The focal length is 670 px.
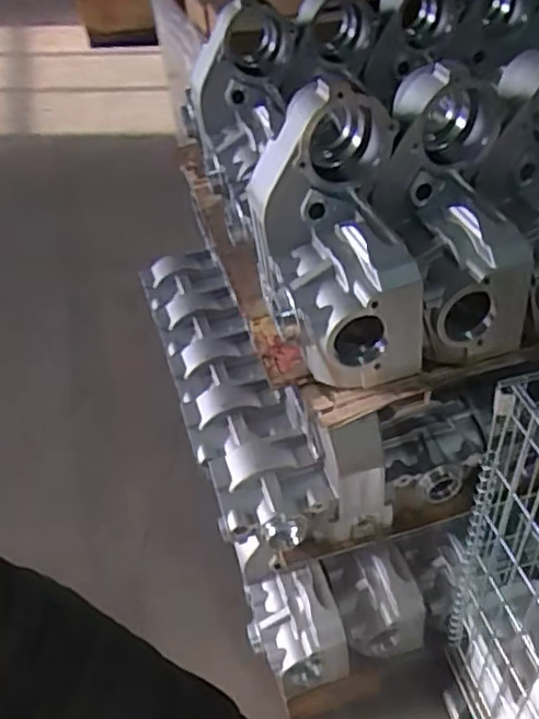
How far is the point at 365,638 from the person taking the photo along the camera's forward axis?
4.048 ft

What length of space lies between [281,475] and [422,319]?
0.378 meters

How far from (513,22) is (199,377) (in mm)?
898

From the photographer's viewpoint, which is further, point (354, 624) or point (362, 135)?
point (354, 624)

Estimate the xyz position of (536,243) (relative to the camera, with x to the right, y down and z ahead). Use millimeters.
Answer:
(371, -160, 908)

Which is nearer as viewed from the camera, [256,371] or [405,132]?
[405,132]

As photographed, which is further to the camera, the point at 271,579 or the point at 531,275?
the point at 271,579

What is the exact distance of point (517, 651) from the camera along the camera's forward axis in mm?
1109

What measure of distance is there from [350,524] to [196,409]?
1.133 feet

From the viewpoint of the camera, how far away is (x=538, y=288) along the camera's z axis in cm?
87.2

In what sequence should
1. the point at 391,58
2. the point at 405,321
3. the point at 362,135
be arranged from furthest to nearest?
the point at 391,58, the point at 362,135, the point at 405,321

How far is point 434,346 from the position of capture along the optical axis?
3.017 feet

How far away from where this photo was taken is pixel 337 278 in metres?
0.863

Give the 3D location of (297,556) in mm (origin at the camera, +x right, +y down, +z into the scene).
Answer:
(49, 345, 1144)

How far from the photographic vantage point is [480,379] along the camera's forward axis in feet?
3.592

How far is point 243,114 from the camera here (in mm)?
1343

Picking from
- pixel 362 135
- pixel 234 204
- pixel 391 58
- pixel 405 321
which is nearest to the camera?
pixel 405 321

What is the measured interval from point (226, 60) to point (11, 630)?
1207 millimetres

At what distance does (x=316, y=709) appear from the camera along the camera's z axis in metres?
1.285

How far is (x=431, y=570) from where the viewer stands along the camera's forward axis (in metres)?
1.272

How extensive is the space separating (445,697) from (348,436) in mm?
654

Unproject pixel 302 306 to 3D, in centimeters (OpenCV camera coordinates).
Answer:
(4.5, -6.8, 87.9)

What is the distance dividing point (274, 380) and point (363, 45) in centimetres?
69.0
